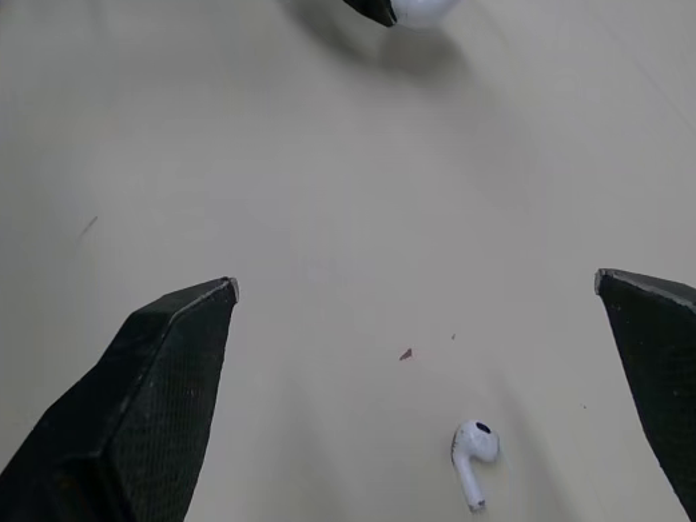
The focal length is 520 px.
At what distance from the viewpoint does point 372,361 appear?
0.21 metres

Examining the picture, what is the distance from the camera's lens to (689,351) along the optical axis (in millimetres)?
71

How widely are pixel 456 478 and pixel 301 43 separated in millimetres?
252

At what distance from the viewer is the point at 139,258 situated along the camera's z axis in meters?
0.23

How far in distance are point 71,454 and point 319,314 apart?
0.17 m

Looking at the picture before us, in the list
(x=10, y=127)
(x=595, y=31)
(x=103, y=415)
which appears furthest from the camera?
(x=595, y=31)

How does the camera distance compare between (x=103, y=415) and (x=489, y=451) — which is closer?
(x=103, y=415)

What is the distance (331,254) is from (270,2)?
18.7 centimetres

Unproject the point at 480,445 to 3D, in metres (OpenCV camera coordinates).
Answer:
(0.050, 0.070, 0.197)

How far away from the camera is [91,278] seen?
0.23 metres

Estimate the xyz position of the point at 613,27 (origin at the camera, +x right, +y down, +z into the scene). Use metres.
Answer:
(0.189, -0.166, 0.351)

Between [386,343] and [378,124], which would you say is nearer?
[386,343]

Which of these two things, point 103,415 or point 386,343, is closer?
point 103,415

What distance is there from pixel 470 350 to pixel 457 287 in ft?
0.10

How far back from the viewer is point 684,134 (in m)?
0.30

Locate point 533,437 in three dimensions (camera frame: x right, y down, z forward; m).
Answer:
(0.073, 0.069, 0.202)

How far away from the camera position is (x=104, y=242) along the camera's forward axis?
235 mm

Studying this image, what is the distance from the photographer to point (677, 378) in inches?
2.94

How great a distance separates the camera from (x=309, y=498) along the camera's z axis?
0.600 feet

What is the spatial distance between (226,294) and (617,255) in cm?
21.4

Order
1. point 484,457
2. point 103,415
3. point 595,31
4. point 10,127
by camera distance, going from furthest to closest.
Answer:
point 595,31
point 10,127
point 484,457
point 103,415

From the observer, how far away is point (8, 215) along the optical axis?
0.781 feet
